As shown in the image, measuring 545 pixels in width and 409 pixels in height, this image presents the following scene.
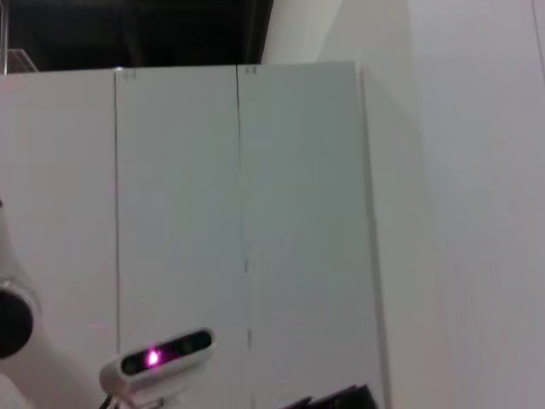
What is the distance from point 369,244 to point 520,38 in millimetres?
700

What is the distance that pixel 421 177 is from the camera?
1036 millimetres

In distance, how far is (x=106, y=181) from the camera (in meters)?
1.311

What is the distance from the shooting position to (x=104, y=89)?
1.331m

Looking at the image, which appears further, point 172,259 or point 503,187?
point 172,259

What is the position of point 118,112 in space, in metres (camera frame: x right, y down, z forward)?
(-0.410, -0.243, 1.333)

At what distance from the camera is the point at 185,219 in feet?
4.308

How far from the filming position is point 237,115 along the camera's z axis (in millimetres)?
1341

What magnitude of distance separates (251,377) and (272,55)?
175.3 cm

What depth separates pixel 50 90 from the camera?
52.31 inches

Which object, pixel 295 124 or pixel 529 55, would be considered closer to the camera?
pixel 529 55

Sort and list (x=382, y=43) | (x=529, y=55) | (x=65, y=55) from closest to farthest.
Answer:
(x=529, y=55)
(x=382, y=43)
(x=65, y=55)

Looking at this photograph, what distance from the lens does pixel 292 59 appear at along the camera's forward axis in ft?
7.038

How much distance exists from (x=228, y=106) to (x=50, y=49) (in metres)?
3.233

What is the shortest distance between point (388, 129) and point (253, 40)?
5.929 feet

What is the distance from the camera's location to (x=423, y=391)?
1.090m

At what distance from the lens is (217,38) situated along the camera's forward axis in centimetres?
374.4

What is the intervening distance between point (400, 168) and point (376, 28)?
35.1cm

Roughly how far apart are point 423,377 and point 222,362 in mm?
487

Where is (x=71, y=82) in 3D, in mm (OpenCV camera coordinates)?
(-530, -318, 1331)

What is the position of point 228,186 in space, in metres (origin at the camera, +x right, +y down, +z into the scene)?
(-0.128, -0.052, 1.324)

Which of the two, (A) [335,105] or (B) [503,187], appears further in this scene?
(A) [335,105]

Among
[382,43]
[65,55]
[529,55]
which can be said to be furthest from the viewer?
[65,55]
